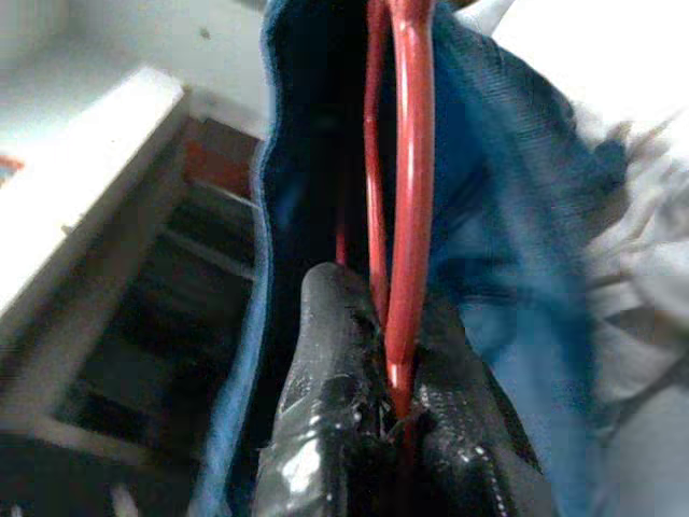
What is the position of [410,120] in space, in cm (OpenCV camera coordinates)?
(0.9, -1.8, 5.9)

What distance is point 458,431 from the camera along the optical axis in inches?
2.18

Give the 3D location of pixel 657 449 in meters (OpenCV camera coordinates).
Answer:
(0.149, 0.093, 0.207)

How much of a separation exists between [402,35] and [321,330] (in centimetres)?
4.4

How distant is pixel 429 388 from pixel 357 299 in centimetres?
2.0

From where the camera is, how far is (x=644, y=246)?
0.726ft

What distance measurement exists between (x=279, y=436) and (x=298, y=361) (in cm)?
1.1

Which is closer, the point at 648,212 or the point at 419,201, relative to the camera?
the point at 419,201

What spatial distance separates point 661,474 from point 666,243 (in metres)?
0.108

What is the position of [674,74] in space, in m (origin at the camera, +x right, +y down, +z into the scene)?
(0.197, -0.108, 0.258)

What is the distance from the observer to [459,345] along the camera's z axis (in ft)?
0.220

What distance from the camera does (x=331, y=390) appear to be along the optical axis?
57 mm

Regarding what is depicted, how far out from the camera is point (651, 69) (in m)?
0.278

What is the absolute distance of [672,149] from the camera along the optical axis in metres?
0.236

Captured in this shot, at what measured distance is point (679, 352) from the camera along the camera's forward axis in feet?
0.651

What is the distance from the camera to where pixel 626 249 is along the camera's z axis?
0.761 ft

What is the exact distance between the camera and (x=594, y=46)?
34.7 centimetres

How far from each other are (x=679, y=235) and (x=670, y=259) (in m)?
0.012

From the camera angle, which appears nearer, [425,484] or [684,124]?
[425,484]

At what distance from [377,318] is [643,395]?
0.220 m

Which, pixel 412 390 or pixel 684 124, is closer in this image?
pixel 412 390
